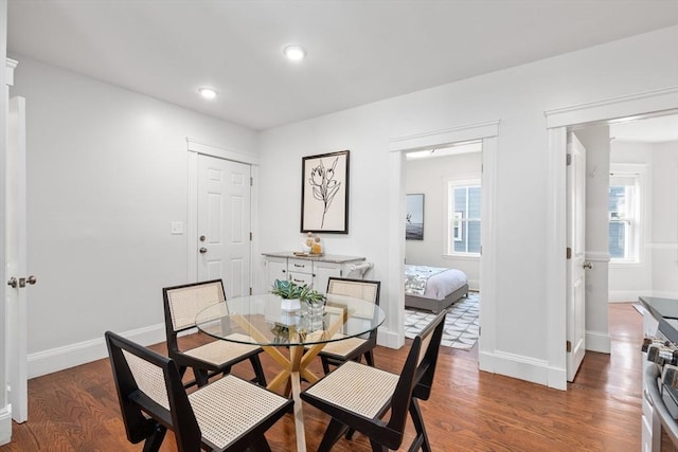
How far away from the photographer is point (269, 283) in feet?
12.1

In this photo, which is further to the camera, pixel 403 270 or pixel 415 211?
pixel 415 211

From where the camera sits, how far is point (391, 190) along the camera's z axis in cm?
327

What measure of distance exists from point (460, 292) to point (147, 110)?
15.7 ft

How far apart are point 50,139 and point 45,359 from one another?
1.79 metres

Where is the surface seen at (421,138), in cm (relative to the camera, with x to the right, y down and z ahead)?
(78, -84, 306)

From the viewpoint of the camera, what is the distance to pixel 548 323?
8.11 feet

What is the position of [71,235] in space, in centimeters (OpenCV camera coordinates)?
(-230, 8, 276)

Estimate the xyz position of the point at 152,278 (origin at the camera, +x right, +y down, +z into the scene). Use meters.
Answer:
(-1.93, 0.55, 3.32)

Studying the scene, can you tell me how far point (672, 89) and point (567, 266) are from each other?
4.30 feet

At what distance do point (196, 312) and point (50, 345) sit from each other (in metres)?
1.55

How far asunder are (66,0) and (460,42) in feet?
8.13

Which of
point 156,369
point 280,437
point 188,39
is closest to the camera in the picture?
point 156,369

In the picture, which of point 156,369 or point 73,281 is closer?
point 156,369

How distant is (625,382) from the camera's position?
8.16 ft

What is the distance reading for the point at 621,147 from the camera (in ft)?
16.7

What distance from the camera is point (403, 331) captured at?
10.8 ft

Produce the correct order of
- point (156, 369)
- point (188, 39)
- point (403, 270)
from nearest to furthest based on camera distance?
point (156, 369) < point (188, 39) < point (403, 270)

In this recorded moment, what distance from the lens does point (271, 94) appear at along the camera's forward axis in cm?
319

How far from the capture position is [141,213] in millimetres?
3234

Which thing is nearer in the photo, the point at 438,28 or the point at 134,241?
the point at 438,28

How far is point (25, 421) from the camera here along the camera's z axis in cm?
197

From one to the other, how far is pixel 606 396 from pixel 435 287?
2193 millimetres
